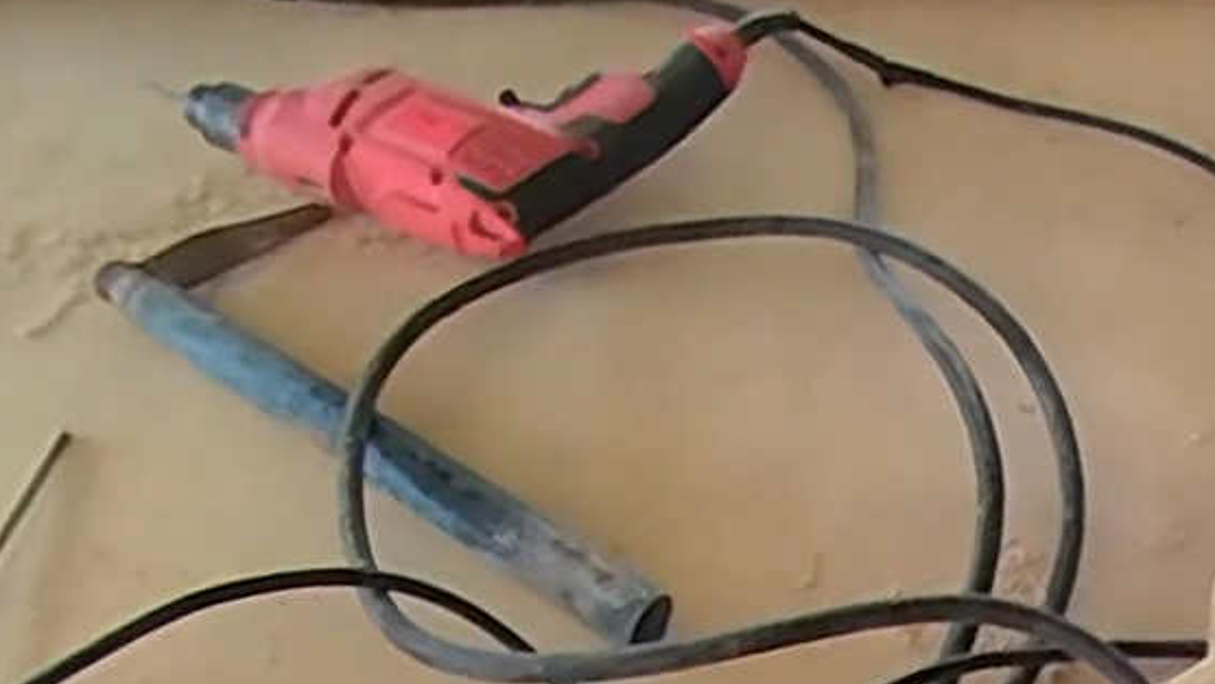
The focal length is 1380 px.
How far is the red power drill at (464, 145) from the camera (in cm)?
68.3
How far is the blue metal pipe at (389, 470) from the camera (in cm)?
55.4
